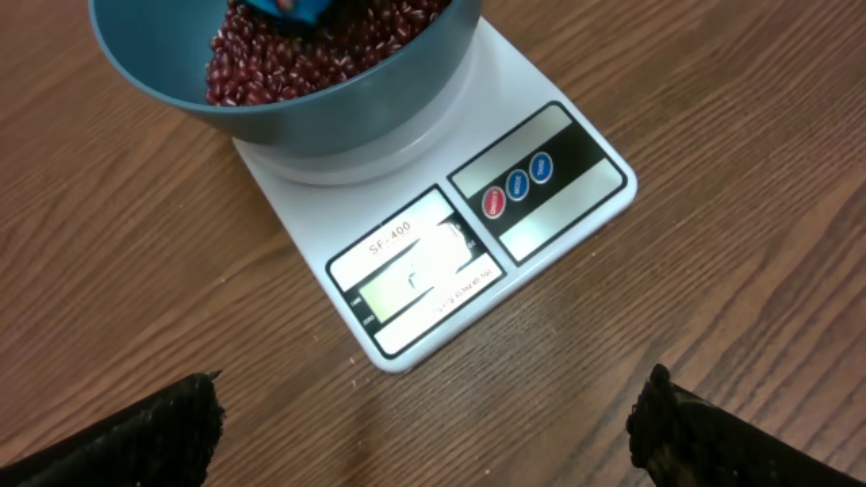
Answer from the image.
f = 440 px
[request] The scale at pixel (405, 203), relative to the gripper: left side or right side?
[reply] Left
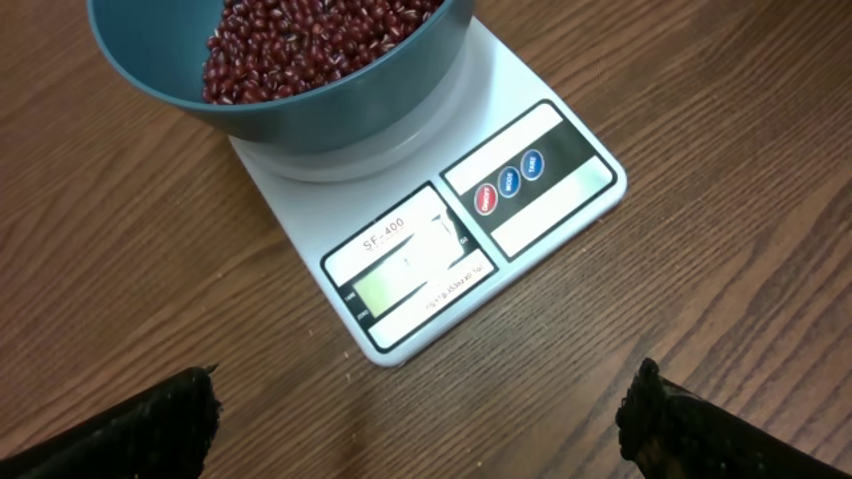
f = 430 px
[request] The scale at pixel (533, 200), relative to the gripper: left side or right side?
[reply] Right
